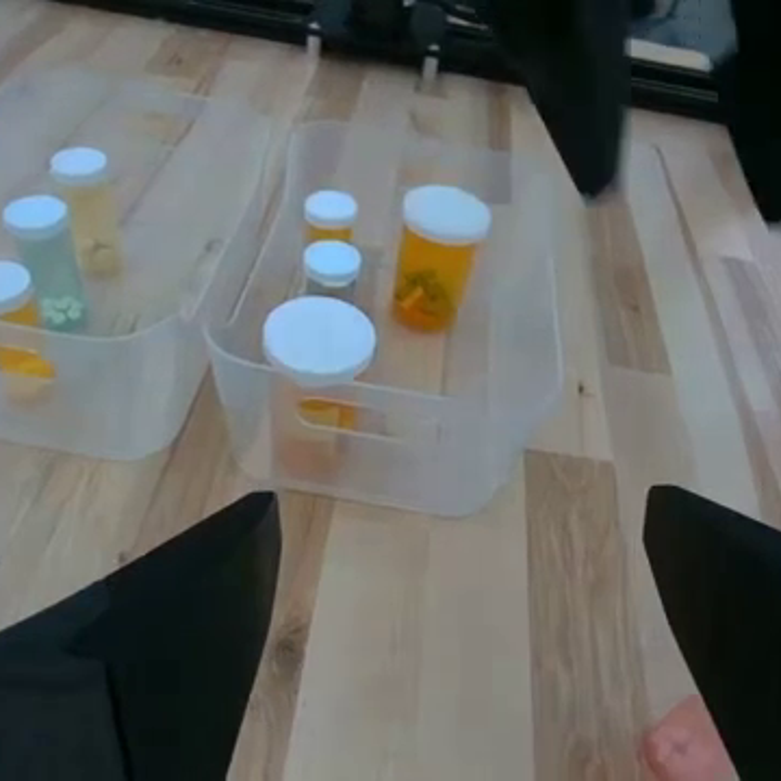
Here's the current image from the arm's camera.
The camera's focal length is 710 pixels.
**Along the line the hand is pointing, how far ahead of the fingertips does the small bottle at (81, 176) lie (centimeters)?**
26.2 centimeters forward.

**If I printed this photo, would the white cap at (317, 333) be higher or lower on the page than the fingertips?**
The white cap at (317, 333) is higher in the photo.

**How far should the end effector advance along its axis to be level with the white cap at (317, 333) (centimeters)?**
17.6 centimeters from the fingertips.

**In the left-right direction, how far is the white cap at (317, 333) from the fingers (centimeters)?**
For the white cap at (317, 333): 4.2 centimeters left.

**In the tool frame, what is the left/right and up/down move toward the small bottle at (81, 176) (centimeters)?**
It's 16.5 centimeters left and 4.0 centimeters up in the gripper's frame.

